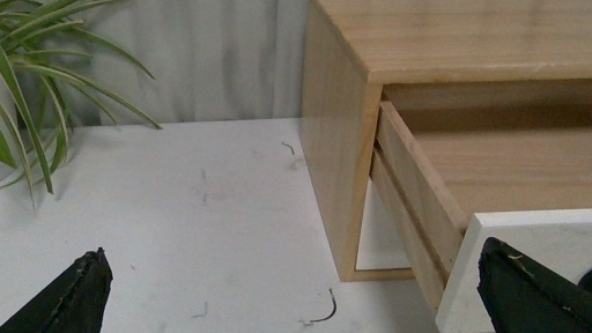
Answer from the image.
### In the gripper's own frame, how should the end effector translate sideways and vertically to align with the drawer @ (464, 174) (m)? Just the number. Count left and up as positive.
-0.167, -0.130

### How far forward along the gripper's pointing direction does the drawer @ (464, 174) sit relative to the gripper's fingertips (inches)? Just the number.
8.8

